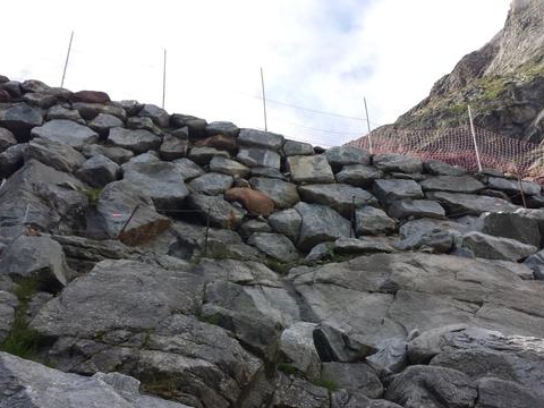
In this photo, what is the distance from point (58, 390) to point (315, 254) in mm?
7209

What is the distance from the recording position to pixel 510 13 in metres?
74.6

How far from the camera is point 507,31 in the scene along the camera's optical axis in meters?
71.8

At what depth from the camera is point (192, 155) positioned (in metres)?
13.5

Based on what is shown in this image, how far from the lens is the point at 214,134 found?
575 inches

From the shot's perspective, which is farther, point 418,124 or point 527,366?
point 418,124

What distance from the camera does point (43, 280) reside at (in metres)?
6.30

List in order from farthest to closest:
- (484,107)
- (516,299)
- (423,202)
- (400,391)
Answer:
1. (484,107)
2. (423,202)
3. (516,299)
4. (400,391)

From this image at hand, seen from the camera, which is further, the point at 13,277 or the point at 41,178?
the point at 41,178

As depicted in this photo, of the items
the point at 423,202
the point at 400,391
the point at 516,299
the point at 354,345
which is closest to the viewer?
the point at 400,391

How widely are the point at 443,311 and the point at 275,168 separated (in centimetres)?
688

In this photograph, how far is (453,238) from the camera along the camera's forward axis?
10.8 m

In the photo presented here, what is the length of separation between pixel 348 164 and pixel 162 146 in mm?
5052

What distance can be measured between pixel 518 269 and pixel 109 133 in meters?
9.78

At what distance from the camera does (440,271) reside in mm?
9328

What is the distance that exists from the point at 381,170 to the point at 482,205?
108 inches

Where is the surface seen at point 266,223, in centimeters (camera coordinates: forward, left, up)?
(1156, 11, -43)

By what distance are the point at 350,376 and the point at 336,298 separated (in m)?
2.58

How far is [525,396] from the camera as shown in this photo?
16.2 feet

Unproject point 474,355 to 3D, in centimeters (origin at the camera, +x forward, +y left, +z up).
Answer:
(573, -216, -161)

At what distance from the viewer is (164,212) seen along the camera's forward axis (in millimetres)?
11102

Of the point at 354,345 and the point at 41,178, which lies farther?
the point at 41,178

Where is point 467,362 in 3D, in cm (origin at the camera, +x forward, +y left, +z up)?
(568, -206, -167)
